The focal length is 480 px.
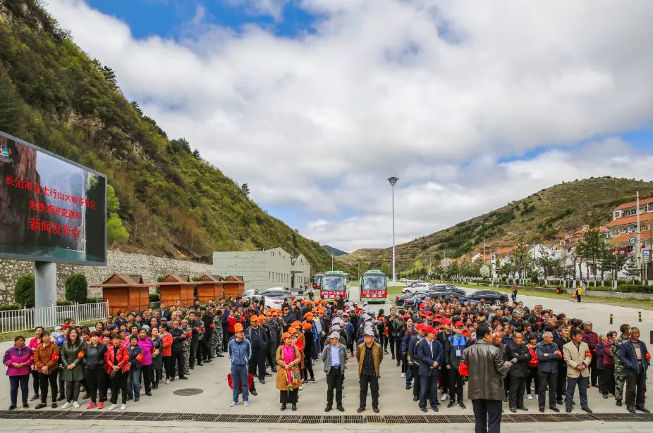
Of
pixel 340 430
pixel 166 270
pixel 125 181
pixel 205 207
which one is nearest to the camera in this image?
pixel 340 430

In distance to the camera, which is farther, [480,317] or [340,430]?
[480,317]

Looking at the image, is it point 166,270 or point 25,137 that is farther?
point 166,270

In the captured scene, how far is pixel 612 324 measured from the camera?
83.7 ft

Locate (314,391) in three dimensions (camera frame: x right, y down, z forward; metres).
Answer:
(-0.29, 4.38, 12.14)

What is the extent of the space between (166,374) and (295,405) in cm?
473

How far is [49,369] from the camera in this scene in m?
10.4

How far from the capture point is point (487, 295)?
1545 inches

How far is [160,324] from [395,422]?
708 cm

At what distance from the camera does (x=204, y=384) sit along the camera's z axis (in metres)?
12.7

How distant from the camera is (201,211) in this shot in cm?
7619

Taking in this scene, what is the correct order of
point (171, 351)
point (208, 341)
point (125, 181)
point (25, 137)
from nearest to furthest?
1. point (171, 351)
2. point (208, 341)
3. point (25, 137)
4. point (125, 181)

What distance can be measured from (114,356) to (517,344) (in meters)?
8.51

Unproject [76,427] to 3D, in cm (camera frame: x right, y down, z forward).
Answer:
(-473, 400, 916)

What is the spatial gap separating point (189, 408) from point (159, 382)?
2946mm

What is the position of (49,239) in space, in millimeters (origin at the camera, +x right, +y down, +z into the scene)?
(-11359, 926, 19891)

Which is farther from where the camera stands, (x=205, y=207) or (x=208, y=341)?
(x=205, y=207)

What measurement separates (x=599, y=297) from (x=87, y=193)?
44.8 meters

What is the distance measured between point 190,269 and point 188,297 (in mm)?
20244

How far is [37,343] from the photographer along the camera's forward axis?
1046 centimetres

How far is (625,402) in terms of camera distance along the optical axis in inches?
407

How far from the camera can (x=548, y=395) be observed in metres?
11.4

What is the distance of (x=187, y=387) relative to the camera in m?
12.5
